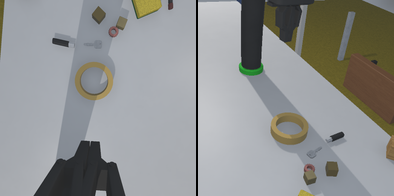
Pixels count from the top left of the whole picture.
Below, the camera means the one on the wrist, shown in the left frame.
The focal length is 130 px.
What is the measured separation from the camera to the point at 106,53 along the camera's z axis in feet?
1.159

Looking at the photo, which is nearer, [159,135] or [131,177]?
[159,135]

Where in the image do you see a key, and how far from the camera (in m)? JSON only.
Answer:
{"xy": [95, 44], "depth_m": 0.344}

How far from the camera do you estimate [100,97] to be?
357mm

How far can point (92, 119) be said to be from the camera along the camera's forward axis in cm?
39.7

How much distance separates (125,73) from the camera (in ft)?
1.199

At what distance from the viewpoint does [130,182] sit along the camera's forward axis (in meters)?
0.453

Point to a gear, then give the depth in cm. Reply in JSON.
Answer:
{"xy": [114, 29], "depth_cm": 33.0}

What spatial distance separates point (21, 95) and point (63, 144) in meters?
0.195

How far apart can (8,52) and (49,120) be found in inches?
8.55

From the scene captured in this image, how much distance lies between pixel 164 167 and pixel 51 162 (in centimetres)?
37.8

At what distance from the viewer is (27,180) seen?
0.449 m

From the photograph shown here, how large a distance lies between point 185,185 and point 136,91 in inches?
15.28

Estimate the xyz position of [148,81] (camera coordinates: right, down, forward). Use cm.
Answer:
(14.4, -4.7, 37.1)

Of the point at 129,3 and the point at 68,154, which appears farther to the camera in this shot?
the point at 68,154

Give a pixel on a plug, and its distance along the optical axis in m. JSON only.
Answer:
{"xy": [63, 42], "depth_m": 0.333}

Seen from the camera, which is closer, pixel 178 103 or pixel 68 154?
pixel 178 103

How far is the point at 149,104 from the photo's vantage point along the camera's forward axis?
387 mm

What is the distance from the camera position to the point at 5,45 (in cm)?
34.7

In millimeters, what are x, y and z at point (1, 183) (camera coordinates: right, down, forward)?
(-333, 298, 452)

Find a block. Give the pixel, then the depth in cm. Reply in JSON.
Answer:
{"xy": [99, 15], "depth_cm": 31.0}
